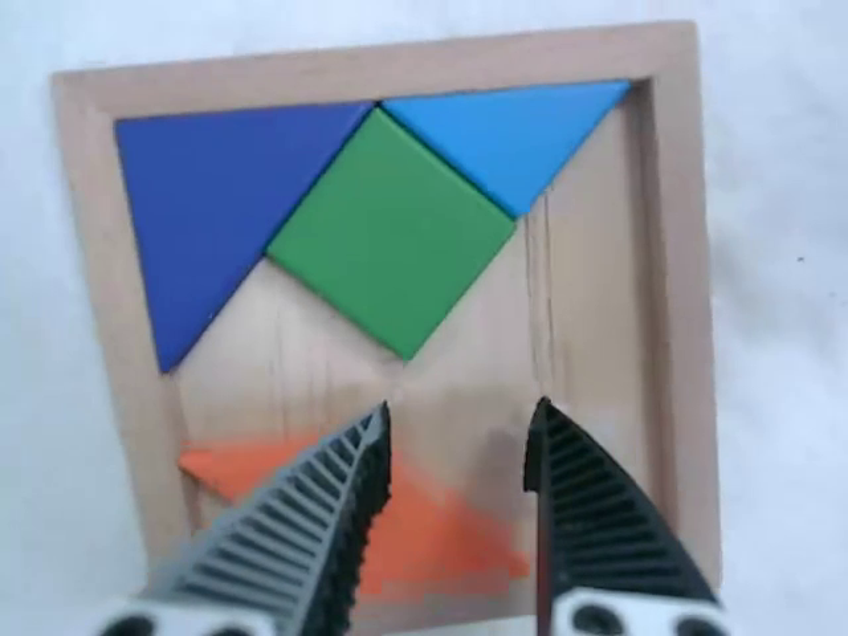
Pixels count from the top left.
For my lab report, what is the width of the green square?
1: 0.08 metres
2: 0.02 metres
3: 0.04 metres
3
the depth at the square wooden tray?
1: 0.13 metres
2: 0.25 metres
1
In this picture, how far from the camera is the dark blue triangle @ [199, 212]?
1: 0.44 metres
2: 0.29 metres
3: 0.19 metres
4: 0.12 metres
4
